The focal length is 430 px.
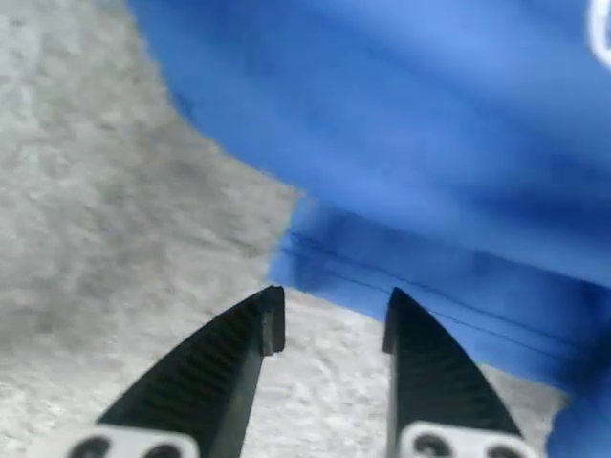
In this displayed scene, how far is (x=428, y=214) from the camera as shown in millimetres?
131

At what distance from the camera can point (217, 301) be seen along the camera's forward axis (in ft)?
0.524

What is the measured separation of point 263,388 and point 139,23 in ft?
0.453

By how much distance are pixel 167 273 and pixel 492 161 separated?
0.113 meters

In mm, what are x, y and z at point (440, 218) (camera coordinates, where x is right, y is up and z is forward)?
(41, 3, 131)

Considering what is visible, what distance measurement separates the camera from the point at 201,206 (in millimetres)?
142

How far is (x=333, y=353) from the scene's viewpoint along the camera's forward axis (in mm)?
168

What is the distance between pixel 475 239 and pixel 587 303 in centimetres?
5.1

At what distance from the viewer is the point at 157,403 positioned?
0.083 meters

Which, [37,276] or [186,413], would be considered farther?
[37,276]

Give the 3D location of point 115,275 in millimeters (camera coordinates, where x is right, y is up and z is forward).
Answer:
(-68, -17, 155)

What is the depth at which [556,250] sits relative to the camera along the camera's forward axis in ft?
0.444

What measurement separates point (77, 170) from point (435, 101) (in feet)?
0.358

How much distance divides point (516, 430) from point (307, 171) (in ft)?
0.271

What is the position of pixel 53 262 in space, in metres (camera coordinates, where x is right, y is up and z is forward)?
(-0.088, -0.012, 0.152)

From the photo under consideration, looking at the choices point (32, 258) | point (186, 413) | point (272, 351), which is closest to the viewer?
point (186, 413)

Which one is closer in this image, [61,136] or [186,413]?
[186,413]

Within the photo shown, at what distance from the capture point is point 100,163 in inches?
5.30

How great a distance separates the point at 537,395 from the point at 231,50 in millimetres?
169

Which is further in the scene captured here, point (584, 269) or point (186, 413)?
point (584, 269)

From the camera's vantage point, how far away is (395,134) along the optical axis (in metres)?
0.123

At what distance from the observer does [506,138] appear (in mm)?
122

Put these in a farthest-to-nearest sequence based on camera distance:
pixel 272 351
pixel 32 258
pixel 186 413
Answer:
pixel 32 258
pixel 272 351
pixel 186 413
